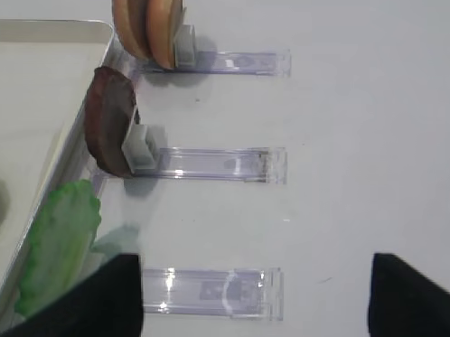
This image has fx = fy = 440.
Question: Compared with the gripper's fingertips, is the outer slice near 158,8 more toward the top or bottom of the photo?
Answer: The outer slice near 158,8 is closer to the top edge than the gripper's fingertips.

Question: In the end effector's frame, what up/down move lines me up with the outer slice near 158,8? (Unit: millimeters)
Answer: The gripper should go 74 millimeters up.

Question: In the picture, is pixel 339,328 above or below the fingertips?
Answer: In the picture, pixel 339,328 is below the fingertips.

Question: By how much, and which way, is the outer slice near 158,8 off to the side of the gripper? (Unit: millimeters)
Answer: It's 81 millimeters left.

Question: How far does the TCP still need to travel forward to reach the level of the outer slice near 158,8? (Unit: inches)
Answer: Approx. 12.1 inches.

